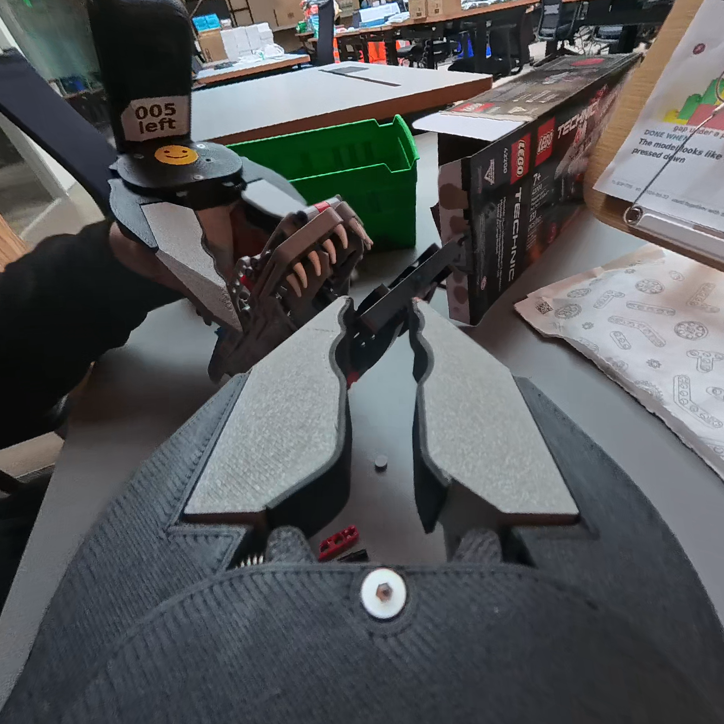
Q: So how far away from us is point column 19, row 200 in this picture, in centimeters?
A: About 374.0 centimeters
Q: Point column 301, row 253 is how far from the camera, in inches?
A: About 6.2 inches
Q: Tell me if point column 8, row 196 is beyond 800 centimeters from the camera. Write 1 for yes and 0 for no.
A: 0
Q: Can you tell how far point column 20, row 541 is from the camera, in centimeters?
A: About 29.0 centimeters
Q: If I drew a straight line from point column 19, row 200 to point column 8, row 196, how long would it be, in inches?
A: About 3.7 inches
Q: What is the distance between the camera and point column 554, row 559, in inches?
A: About 2.3 inches
